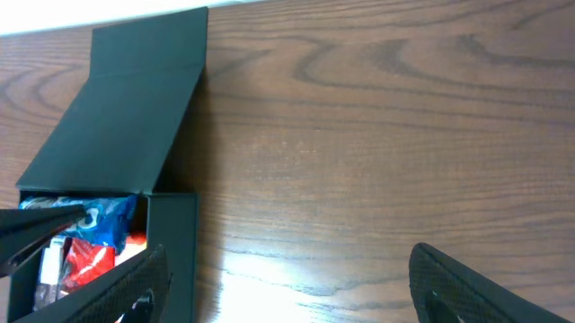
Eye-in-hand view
Query: Find the depth of the spot at column 286, row 32.
Result: The distance from the camera to the spot at column 286, row 32 is 34.3 cm.
Query: What's the as-the-crow-flies distance from the spot at column 262, row 178 to the spot at column 464, row 117?
Result: The actual distance between the spot at column 262, row 178 and the spot at column 464, row 117 is close to 21.6 cm.
Query: What's the depth to the spot at column 513, row 41?
Result: The camera's distance to the spot at column 513, row 41 comes out to 27.1 cm.
Query: How distant is the spot at column 513, row 41 from the spot at column 203, row 196?
Result: The vector from the spot at column 203, row 196 to the spot at column 513, row 41 has a length of 36.2 cm.
Query: What depth would a depth sensor at the camera report for the spot at column 224, row 291?
Result: The spot at column 224, row 291 is at a depth of 34.0 cm.
Query: From this vantage point, how far off is the spot at column 273, row 212?
Result: Measured from the camera, the spot at column 273, row 212 is 32.9 cm away.
Query: Is the distance from the camera to the spot at column 262, row 178 smaller than the distance from the camera to the spot at column 464, row 117? Yes or no?
Result: No.
